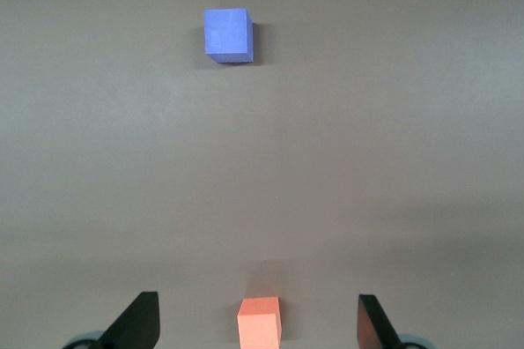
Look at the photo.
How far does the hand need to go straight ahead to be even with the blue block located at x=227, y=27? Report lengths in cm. 33.7 cm
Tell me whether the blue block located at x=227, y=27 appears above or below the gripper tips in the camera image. above
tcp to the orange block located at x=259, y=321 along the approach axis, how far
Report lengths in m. 0.341 m
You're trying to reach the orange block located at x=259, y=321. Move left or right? left
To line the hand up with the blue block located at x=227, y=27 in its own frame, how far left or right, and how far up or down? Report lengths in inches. left 2.5 in; up 9.0 in
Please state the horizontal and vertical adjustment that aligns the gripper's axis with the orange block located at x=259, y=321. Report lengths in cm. left 2.4 cm; down 20.5 cm
